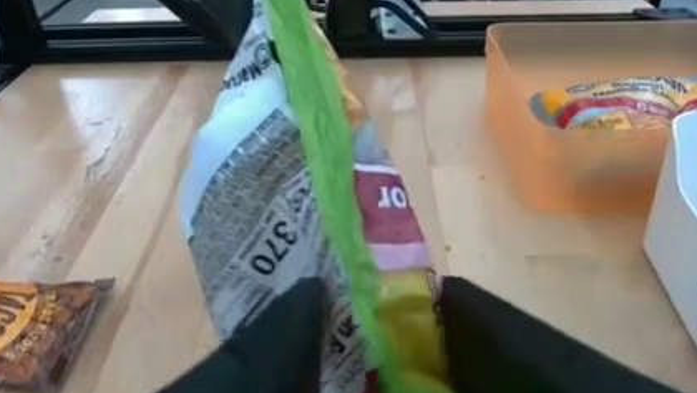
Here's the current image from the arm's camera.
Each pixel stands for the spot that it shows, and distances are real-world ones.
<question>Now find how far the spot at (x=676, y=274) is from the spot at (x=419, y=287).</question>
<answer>Approx. 0.258 m</answer>
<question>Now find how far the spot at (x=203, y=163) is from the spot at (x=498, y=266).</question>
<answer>Approx. 0.246 m</answer>
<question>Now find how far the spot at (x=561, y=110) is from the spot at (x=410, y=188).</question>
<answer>Approx. 0.133 m</answer>
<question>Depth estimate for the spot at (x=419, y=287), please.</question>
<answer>Approx. 0.096 m</answer>
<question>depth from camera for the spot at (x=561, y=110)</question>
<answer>Approx. 0.413 m</answer>
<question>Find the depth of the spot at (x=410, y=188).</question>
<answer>Approx. 0.391 m</answer>
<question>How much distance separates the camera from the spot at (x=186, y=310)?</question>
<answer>Approx. 0.300 m</answer>
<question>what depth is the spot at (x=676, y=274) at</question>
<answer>Approx. 0.294 m</answer>
